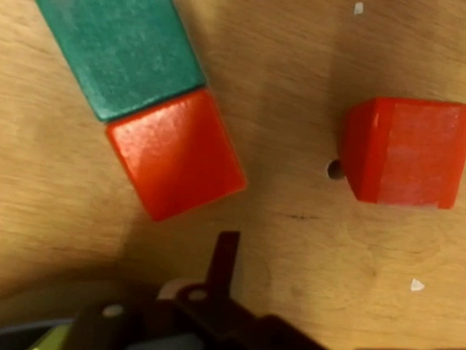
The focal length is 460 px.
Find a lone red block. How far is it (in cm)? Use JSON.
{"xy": [423, 152], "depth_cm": 16.0}
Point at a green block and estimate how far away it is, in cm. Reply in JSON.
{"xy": [125, 49], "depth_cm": 14.1}
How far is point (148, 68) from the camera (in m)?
0.144
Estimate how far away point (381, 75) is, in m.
0.190
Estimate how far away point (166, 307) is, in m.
0.115
